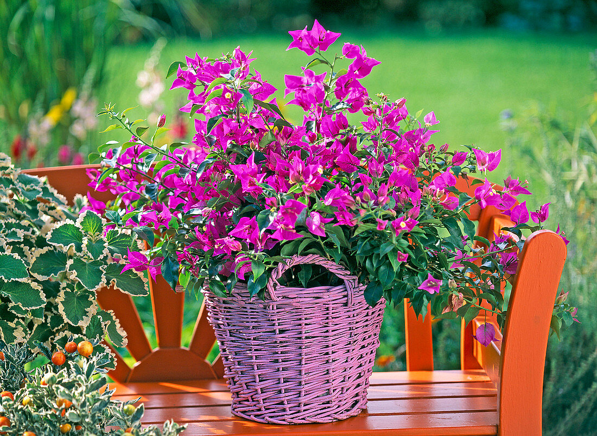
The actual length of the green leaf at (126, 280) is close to 0.10 m.
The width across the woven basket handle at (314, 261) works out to 0.14 m.
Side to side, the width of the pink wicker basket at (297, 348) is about 0.30 m.
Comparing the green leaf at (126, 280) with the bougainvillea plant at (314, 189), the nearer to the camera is the bougainvillea plant.
